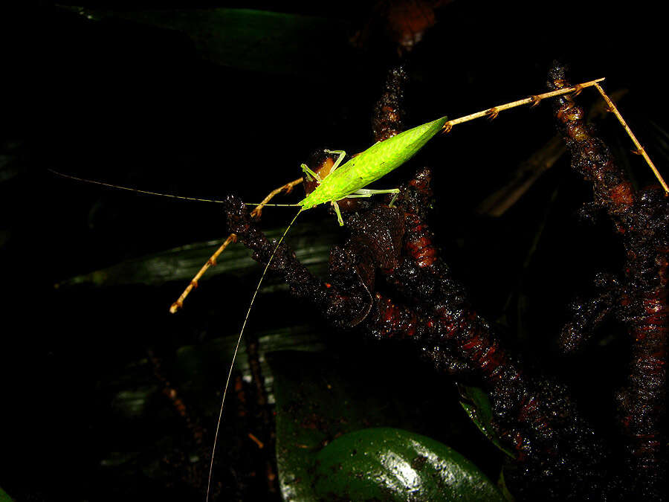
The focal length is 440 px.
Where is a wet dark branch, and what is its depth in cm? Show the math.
Position in the image: (390, 106)
Endpoints: (382, 140), (400, 65)
Apparent size = √((400 − 382)² + (140 − 65)²) = 77 px
Actual size ≈ 2.5 cm
Distance from the camera = focal length × actual size ÷ apparent size = 440 × 2.5 ÷ 77 = 14.3 cm
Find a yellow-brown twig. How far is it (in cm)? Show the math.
Position in the image: (517, 103)
Endpoints: (443, 127), (602, 79)
Apparent size = √((602 − 443)² + (127 − 79)²) = 166 px
Actual size ≈ 4.9 cm
Distance from the camera = focal length × actual size ÷ apparent size = 440 × 4.9 ÷ 166 = 13.0 cm
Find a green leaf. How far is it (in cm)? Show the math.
Position in the image: (247, 36)
Endpoints: (68, 9), (340, 49)
Apparent size = √((340 − 68)² + (49 − 9)²) = 275 px
Actual size ≈ 11.8 cm
Distance from the camera = focal length × actual size ÷ apparent size = 440 × 11.8 ÷ 275 = 18.9 cm
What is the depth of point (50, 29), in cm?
19.9
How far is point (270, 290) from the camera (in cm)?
21.8
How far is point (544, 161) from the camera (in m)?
0.21
